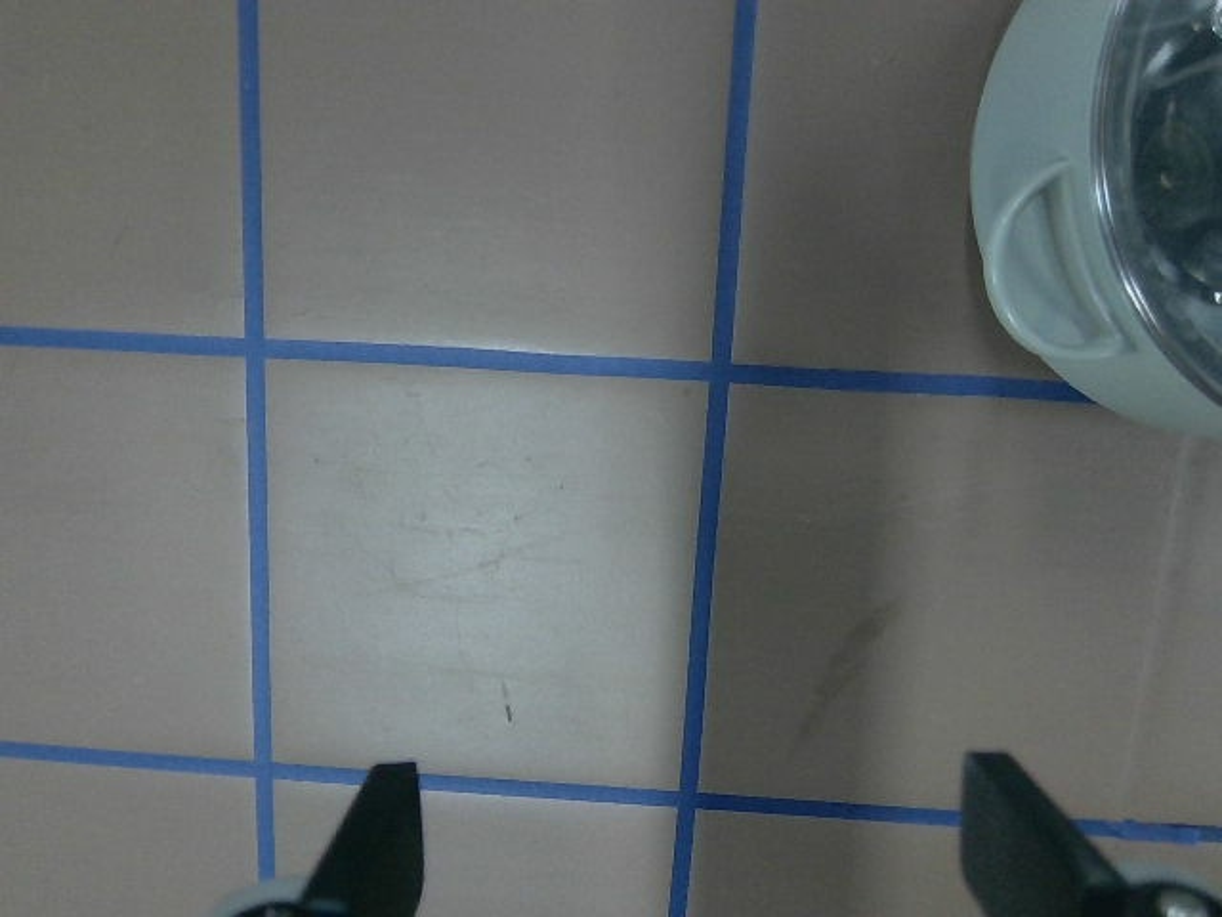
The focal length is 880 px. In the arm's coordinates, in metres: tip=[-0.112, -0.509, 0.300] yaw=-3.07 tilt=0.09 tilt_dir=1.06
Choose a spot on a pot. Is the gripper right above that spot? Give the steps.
Pot: pixel (1041, 287)
Going straight down, the gripper lands at: (668, 468)
Error right in the picture ≈ 0.142 m
Error up in the picture ≈ 0.090 m
Picture right, in the arm's axes = (cos(yaw), sin(yaw)) = (cos(-3.07), sin(-3.07)) = (-0.997, -0.072)
Picture up, in the arm's axes = (-sin(yaw), cos(yaw)) = (0.072, -0.997)
Move = error right × picture right + error up × picture up = 0.142 × (-0.997, -0.072) + 0.090 × (0.072, -0.997) = (-0.135, -0.100) m
Target = tip + move = (-0.112, -0.509) + (-0.135, -0.100) = (-0.247, -0.609) m
Distance to move = √((-0.135)² + (-0.100)²) = 0.168 m
Lined up (within 0.02 m)? 0.168 ≥ 0.02, so no
